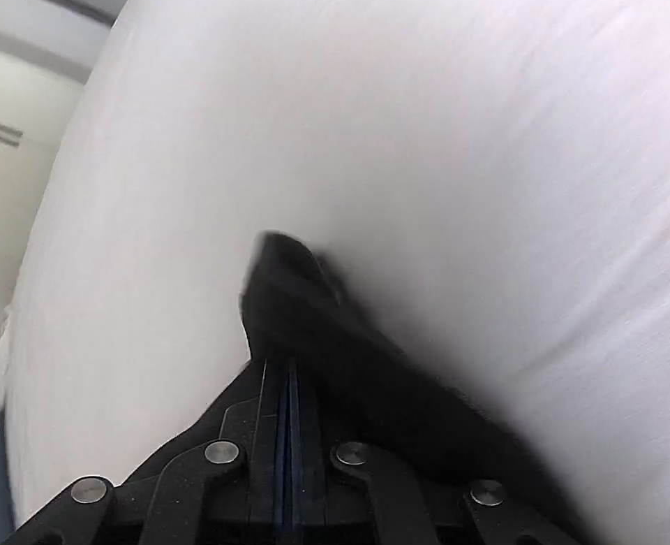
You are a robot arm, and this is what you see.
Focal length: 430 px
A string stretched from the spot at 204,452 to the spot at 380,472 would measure 33 mm.
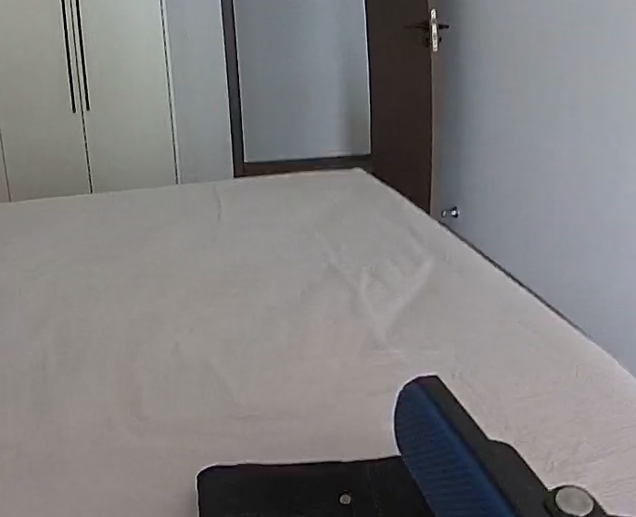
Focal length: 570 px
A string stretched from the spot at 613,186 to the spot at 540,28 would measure 595 mm.
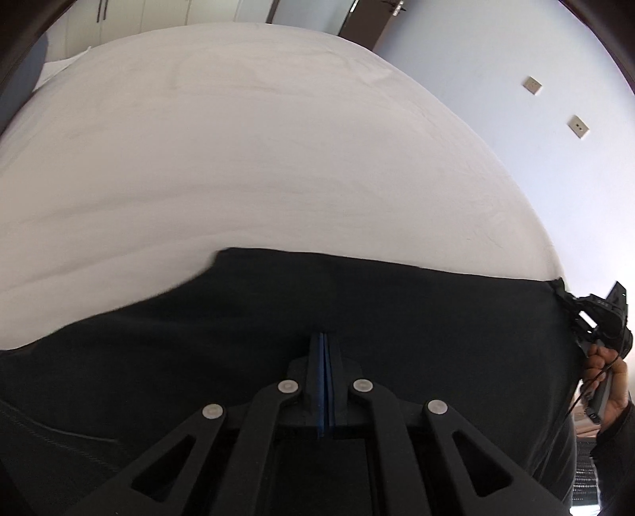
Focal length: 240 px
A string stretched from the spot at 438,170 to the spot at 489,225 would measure 100 mm.
